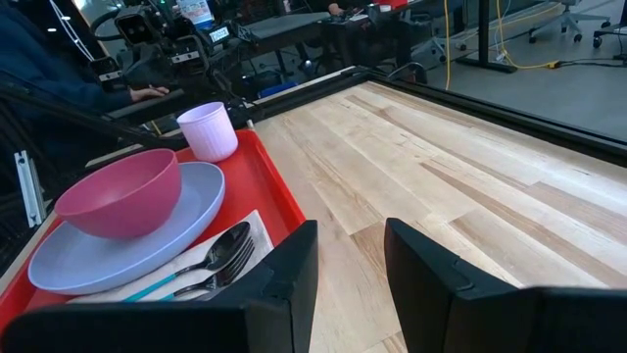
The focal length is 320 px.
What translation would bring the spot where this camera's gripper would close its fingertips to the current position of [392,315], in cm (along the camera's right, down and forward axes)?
(4.8, 9.0, 14.1)

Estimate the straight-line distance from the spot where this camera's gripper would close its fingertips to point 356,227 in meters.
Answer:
0.243

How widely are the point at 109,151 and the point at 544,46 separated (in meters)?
4.599

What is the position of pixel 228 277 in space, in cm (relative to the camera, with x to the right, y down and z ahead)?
(-9.0, 9.9, 31.6)

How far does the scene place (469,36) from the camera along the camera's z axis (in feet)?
13.216

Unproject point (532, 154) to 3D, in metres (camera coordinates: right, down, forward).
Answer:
(0.261, -0.029, 0.383)

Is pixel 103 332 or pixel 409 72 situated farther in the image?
pixel 409 72

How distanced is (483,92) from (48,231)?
3425mm

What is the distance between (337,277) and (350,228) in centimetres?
6.6

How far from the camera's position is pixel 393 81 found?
71.8cm

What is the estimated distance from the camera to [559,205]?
30.3 centimetres

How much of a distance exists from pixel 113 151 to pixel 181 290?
27.31 inches

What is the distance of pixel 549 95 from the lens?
2.710m

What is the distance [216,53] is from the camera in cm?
71.2

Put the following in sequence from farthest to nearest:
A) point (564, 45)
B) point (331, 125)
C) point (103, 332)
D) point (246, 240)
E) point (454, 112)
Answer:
point (564, 45) > point (331, 125) > point (454, 112) > point (246, 240) > point (103, 332)

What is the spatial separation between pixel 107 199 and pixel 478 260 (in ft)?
1.578

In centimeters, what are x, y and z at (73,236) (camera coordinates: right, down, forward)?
(-34.8, 8.3, 44.5)

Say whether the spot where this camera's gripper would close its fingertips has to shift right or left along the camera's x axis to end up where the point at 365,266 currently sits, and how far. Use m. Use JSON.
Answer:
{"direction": "right", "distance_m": 0.034}

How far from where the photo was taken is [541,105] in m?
2.600

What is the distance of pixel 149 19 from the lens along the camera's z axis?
1.646ft

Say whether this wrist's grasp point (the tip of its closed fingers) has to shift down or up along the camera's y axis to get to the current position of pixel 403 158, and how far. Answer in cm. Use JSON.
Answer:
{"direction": "up", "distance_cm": 4.7}

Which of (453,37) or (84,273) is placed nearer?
(84,273)

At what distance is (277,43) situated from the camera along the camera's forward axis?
3.505ft

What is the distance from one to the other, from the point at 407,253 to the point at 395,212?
0.283 meters

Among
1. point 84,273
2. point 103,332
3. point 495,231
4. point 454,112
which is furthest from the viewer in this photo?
point 454,112

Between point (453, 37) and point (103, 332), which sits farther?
point (453, 37)

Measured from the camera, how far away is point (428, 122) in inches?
20.66
